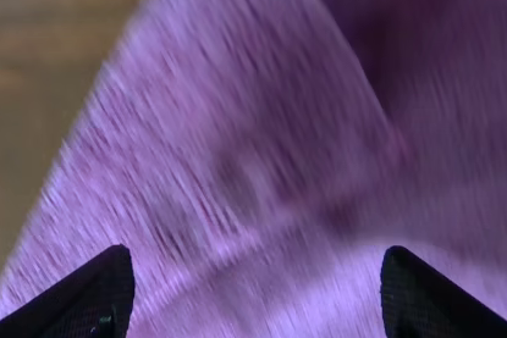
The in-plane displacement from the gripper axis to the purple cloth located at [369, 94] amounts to 3.3cm right and 3.3cm up.
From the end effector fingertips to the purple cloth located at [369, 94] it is 6.0cm.
